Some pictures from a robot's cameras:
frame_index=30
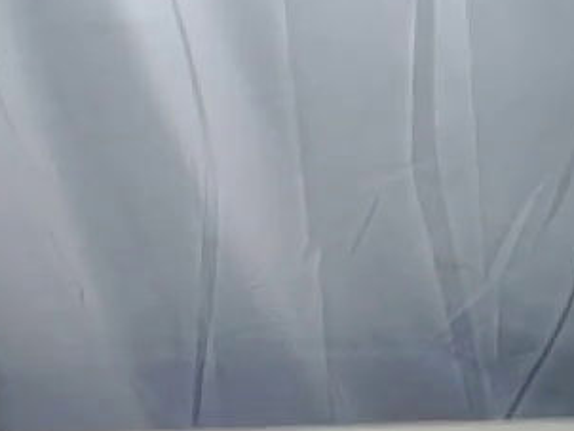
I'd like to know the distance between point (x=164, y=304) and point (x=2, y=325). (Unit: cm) Around 14.5 cm.
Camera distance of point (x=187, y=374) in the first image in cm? Around 84.1 cm.
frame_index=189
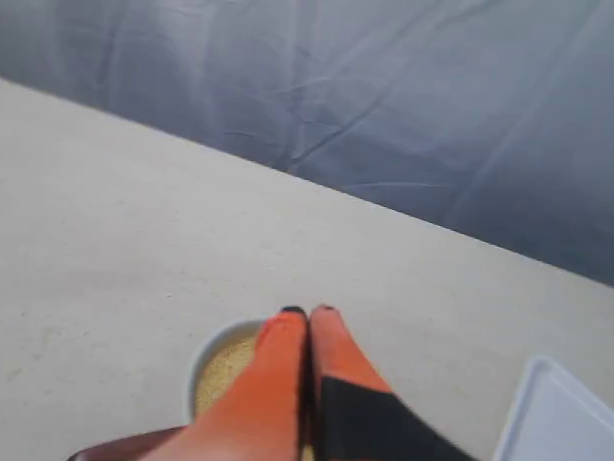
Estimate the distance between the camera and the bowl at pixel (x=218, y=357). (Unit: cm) Around 34.7 cm.
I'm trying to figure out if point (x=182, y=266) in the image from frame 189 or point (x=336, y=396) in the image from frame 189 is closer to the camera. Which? Point (x=336, y=396) in the image from frame 189.
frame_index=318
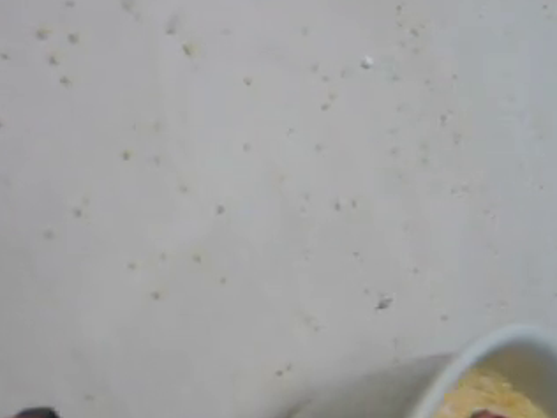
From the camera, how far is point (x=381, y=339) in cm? Around 24.0 cm.
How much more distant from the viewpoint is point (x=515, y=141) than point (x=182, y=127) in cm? Around 12.3 cm.
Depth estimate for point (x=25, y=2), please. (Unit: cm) Around 14.7 cm.
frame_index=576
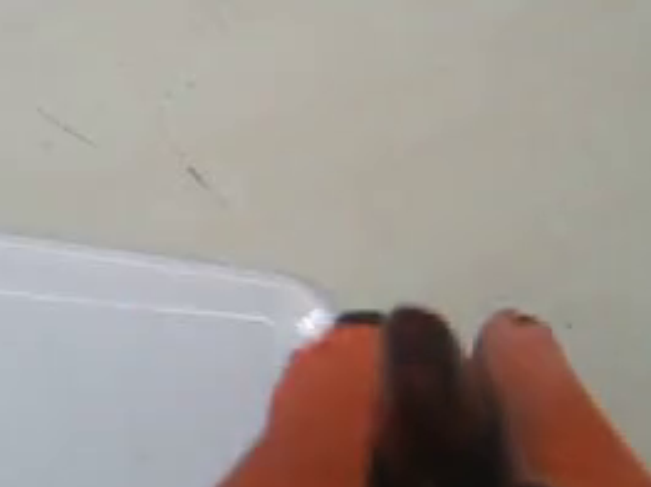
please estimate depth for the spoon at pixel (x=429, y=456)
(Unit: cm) Around 9.9 cm.
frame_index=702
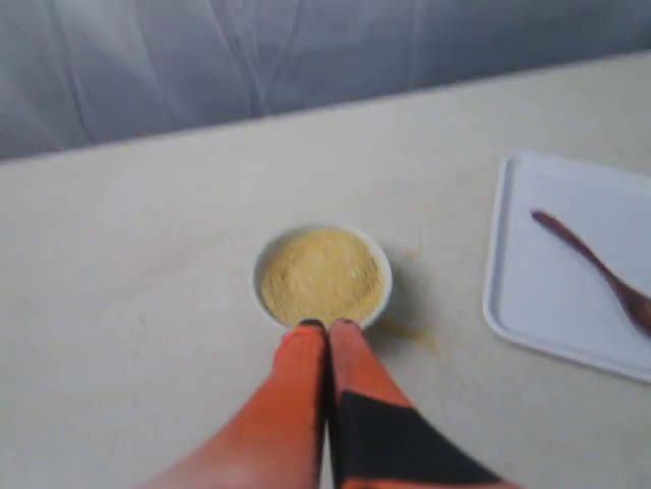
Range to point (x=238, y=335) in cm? Around 46.6 cm.
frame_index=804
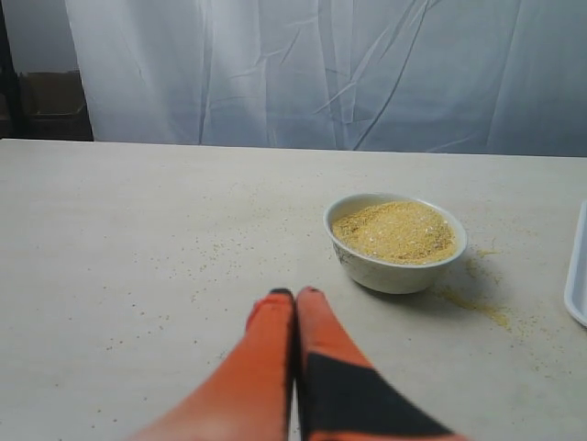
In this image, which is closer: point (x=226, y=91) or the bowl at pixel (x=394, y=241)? The bowl at pixel (x=394, y=241).
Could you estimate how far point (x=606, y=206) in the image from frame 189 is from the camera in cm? Around 70.3 cm.
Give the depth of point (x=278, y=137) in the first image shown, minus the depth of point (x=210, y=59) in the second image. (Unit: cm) 19.2 cm.
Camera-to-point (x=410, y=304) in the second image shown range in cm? Around 52.0 cm.
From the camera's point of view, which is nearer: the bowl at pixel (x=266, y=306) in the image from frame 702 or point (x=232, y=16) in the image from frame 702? The bowl at pixel (x=266, y=306) in the image from frame 702.
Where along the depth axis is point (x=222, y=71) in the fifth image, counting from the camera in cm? Around 74.9 cm.
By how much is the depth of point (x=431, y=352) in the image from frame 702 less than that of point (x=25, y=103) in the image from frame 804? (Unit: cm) 38.2 cm.
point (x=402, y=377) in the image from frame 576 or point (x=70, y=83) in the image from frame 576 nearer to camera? Point (x=402, y=377) in the image from frame 576.
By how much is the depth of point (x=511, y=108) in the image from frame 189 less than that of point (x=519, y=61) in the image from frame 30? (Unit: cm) 14.6 cm.
